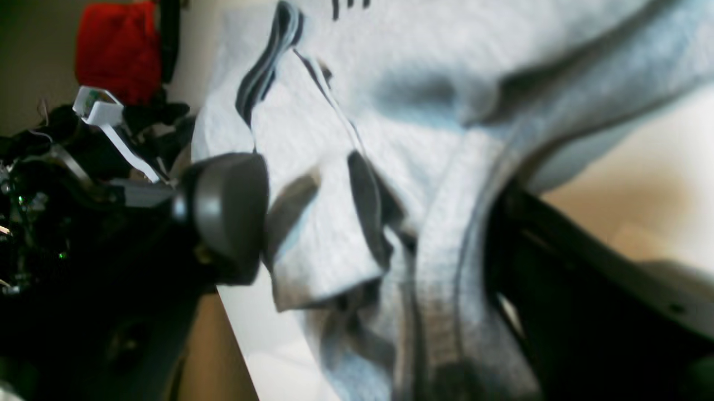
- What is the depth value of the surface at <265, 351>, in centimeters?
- 21.4 cm
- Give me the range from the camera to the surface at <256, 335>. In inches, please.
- 8.9 in
